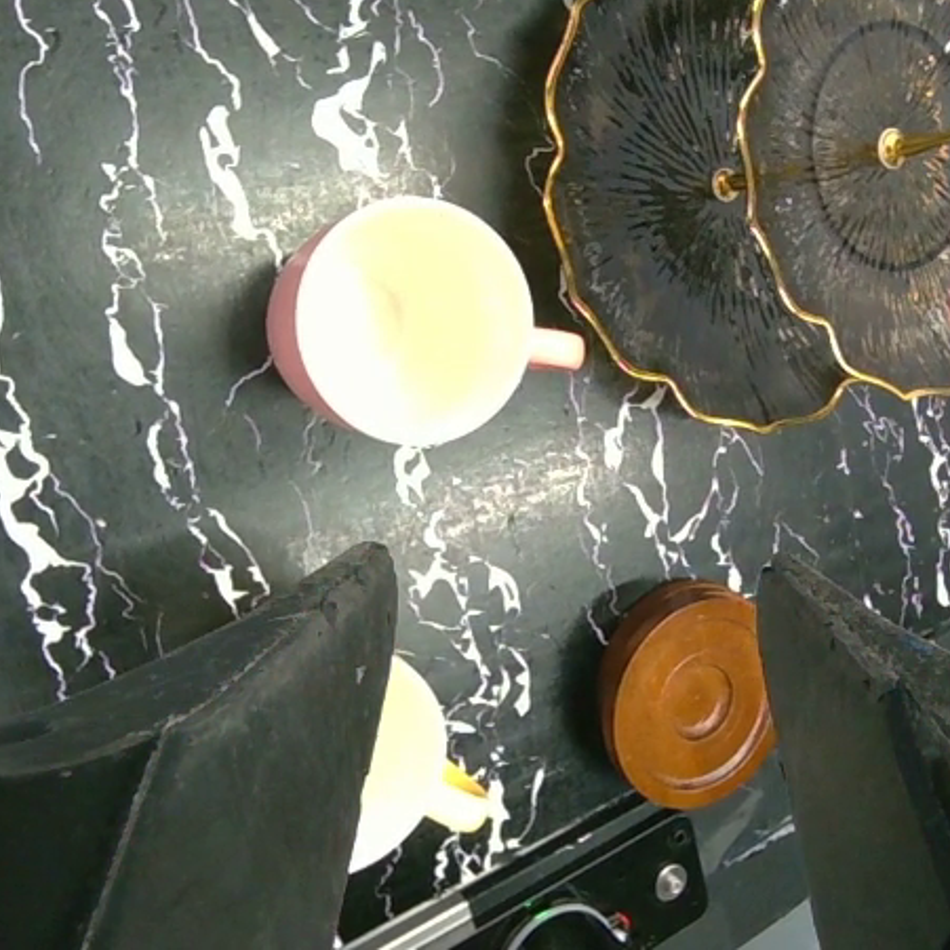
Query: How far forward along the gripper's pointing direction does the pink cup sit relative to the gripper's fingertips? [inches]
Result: 5.6 inches
